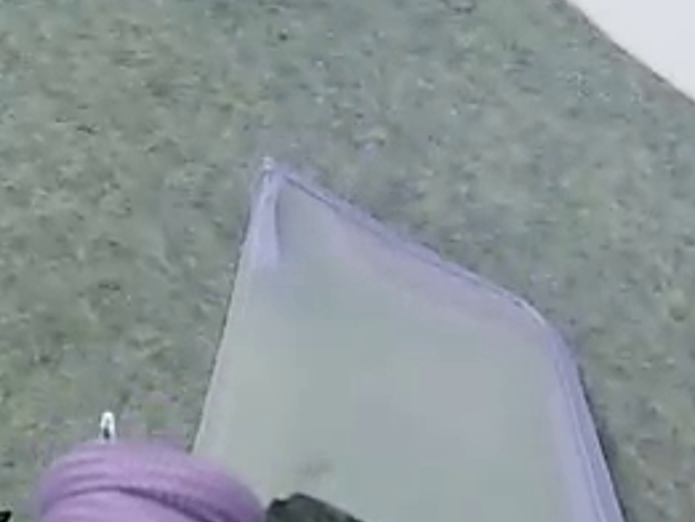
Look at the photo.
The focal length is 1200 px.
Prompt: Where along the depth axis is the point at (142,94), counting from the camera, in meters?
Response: 0.486 meters

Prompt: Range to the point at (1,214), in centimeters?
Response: 43.5 centimeters

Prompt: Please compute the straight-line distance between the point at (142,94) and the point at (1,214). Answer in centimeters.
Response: 8.4 centimeters

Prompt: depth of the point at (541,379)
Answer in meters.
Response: 0.426 meters

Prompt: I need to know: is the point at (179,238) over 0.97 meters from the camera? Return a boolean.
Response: false

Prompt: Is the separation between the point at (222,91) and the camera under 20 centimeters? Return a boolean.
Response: false

